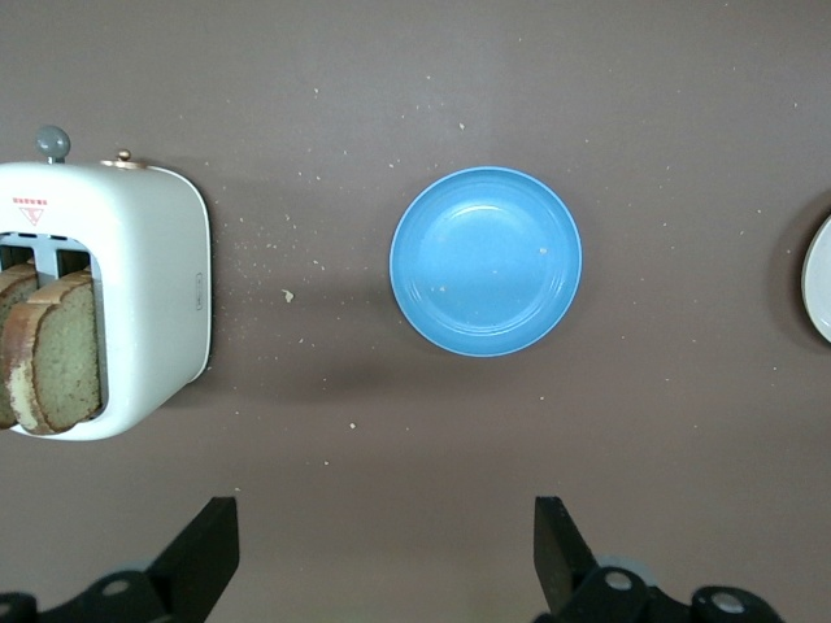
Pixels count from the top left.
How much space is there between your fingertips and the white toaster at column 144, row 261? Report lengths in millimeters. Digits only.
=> 330
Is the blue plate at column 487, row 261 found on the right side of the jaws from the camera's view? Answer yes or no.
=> yes
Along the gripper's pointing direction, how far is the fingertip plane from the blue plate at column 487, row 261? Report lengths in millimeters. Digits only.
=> 382
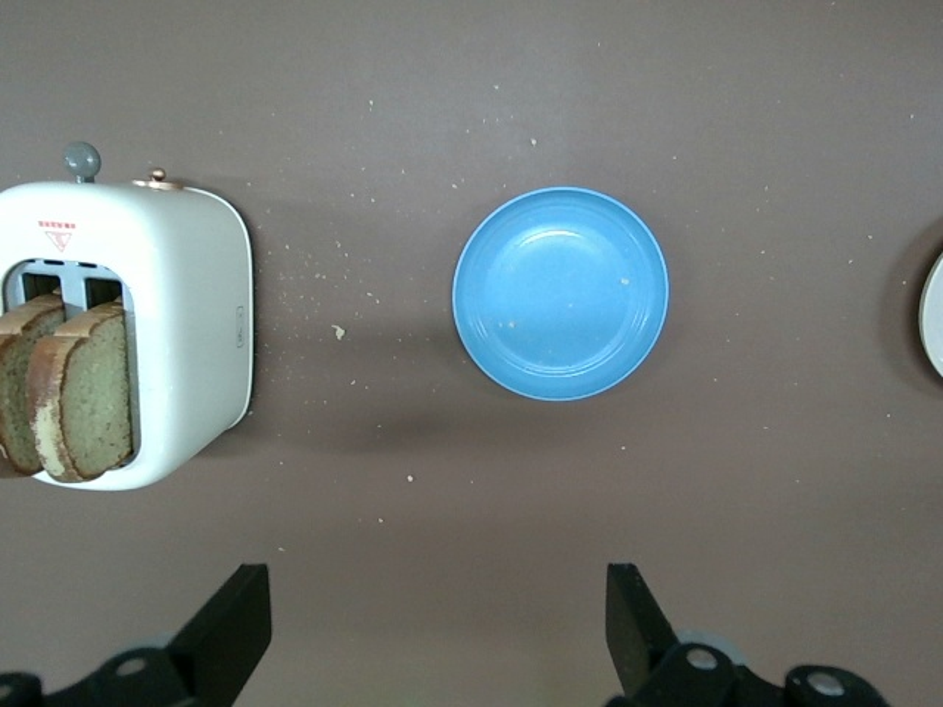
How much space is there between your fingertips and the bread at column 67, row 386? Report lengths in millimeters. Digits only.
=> 293
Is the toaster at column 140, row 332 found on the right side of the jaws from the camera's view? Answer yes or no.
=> no
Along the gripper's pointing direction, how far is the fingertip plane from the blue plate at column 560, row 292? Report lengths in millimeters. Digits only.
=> 388
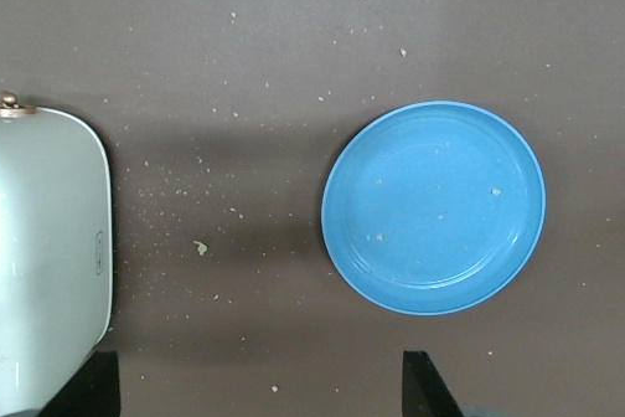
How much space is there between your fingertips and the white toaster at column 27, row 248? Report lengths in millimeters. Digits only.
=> 203
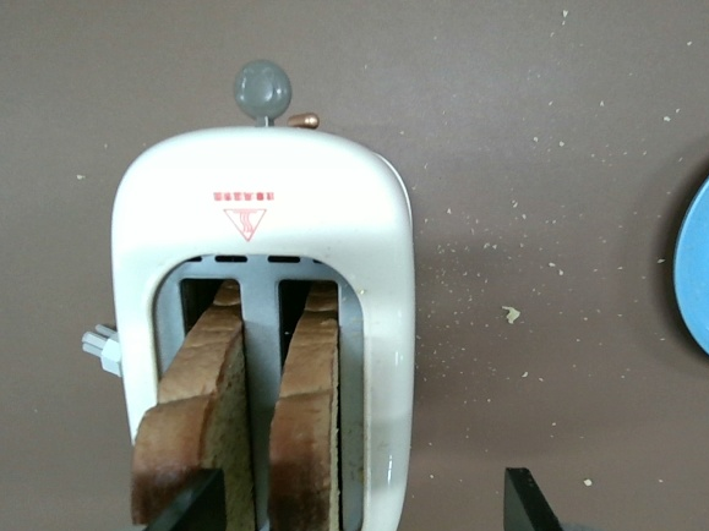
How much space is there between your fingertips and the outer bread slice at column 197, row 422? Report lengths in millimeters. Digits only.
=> 59
